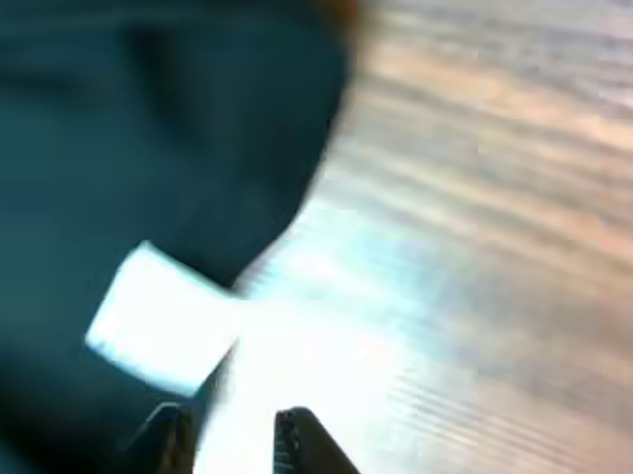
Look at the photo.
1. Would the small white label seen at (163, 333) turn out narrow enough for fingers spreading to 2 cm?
No
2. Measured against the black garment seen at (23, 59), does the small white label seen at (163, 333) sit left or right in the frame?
Right
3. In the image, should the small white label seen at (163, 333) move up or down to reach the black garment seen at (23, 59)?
Up
